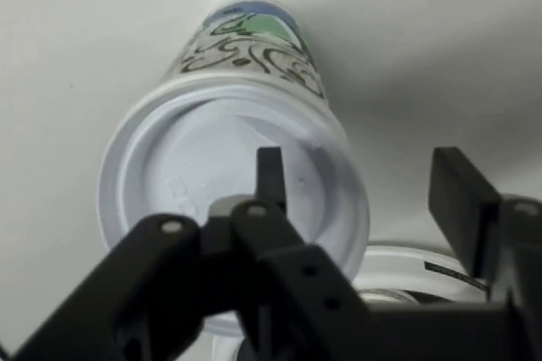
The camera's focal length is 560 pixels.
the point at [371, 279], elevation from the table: 2.8 centimeters
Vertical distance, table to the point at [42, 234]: 0.0 centimeters
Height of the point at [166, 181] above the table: 12.7 centimeters
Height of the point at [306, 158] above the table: 12.9 centimeters
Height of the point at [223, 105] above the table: 12.4 centimeters
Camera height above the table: 27.5 centimeters
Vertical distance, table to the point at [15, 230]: 0.0 centimeters
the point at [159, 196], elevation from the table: 12.8 centimeters
